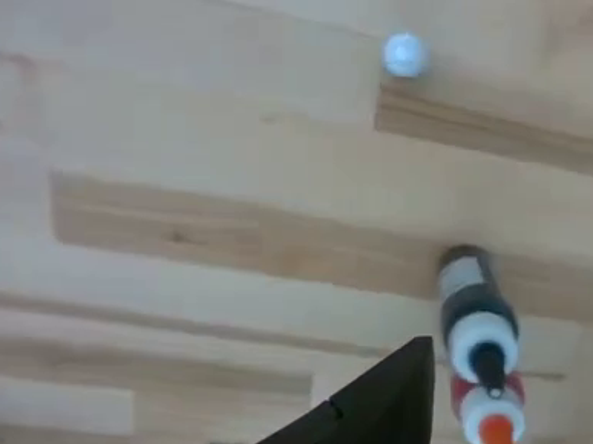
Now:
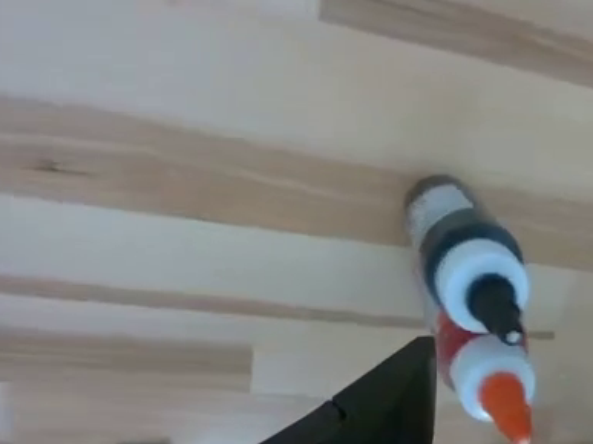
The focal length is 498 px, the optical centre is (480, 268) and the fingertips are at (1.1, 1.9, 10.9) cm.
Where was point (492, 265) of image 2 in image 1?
[491, 335]
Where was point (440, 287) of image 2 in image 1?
[452, 346]
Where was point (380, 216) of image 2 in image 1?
[418, 276]
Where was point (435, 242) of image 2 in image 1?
[452, 310]
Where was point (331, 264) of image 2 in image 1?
[378, 312]
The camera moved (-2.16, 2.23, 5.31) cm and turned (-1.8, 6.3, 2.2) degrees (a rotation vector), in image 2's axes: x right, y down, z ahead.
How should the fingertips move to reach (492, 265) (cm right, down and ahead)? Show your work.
Same point in image 1: (491, 335)
Lens distortion: small
With the camera's turn undone = (491, 335) rotated by (1.8, -6.3, -2.2) degrees = (438, 320)
Shift in y = 320 − 265 = 55 px
Pixels from centre = 320 − 268 = 52 px
Depth = (focal length × move down − pixels from centre × move ahead) ÷ shift = (498 × 2.23 − 52 × 5.31) ÷ 55 = (1110.54 − 276.12) ÷ 55 = 834.42 ÷ 55 = 15.2 cm
Right of the camera = (x − centre x) × depth ÷ focal length = (492 − 480) × 15.2 ÷ 498 = 0.4 cm
Down from the camera = (y − centre y) × depth ÷ focal length = (265 − 268) × 15.2 ÷ 498 = -0.1 cm
From the fingertips = (right, down, depth) − fingertips = (0.4, -0.1, 15.2) − (1.1, 1.9, 10.9) = (-0.7, -2.0, 4.3) cm
Between the fingers? no
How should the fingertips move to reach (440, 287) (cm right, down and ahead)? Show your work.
Same point in image 1: (452, 346)
Lens distortion: small
With the camera's turn undone = (452, 346) rotated by (1.8, -6.3, -2.2) degrees = (400, 333)
Shift in y = 333 − 287 = 46 px
Pixels from centre = 333 − 268 = 65 px
Depth = (focal length × move down − pixels from centre × move ahead) ÷ shift = (498 × 2.23 − 65 × 5.31) ÷ 46 = (1110.54 − 345.15) ÷ 46 = 765.39 ÷ 46 = 16.6 cm
Right of the camera = (x − centre x) × depth ÷ focal length = (440 − 480) × 16.6 ÷ 498 = -1.3 cm
Down from the camera = (y − centre y) × depth ÷ focal length = (287 − 268) × 16.6 ÷ 498 = 0.6 cm
From the fingertips = (right, down, depth) − fingertips = (-1.3, 0.6, 16.6) − (1.1, 1.9, 10.9) = (-2.4, -1.3, 5.7) cm
Between the fingers? no
